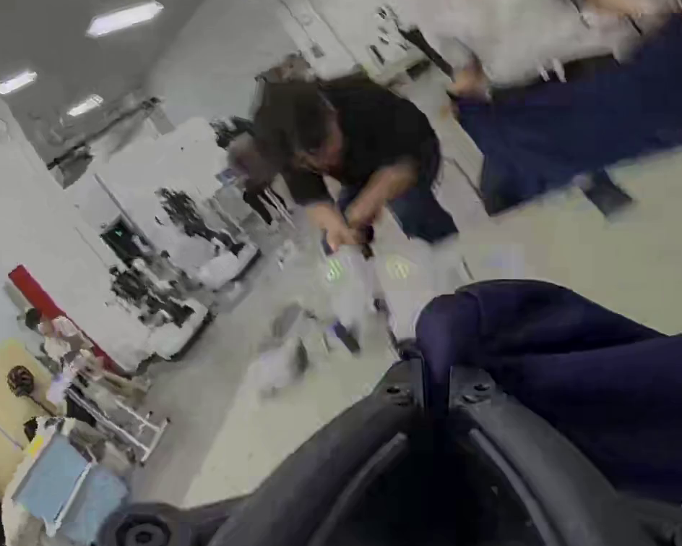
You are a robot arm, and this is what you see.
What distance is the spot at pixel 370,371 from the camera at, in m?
0.81
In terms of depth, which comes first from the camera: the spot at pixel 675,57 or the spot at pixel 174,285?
spot at pixel 675,57
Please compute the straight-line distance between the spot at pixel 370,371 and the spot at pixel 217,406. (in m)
1.94
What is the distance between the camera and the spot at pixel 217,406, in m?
2.44
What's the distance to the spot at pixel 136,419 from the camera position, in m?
2.99
